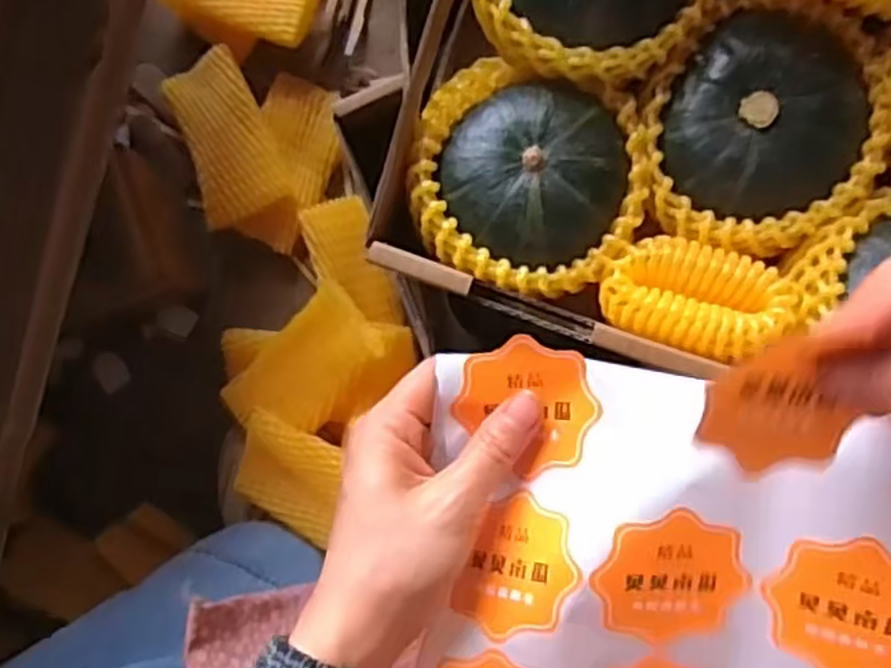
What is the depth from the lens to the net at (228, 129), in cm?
60.6
